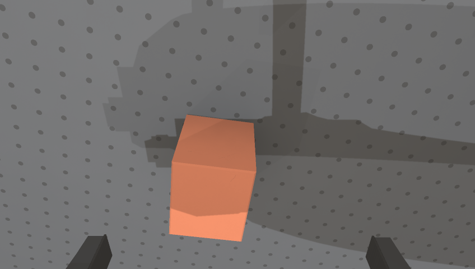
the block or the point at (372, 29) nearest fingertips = block
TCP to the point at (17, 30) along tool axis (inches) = 3.5
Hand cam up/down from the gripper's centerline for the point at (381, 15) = up
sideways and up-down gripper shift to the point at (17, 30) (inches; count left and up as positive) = (+4.7, +2.4)
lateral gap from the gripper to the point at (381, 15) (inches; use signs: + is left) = -2.9
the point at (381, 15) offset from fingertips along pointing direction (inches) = 3.4
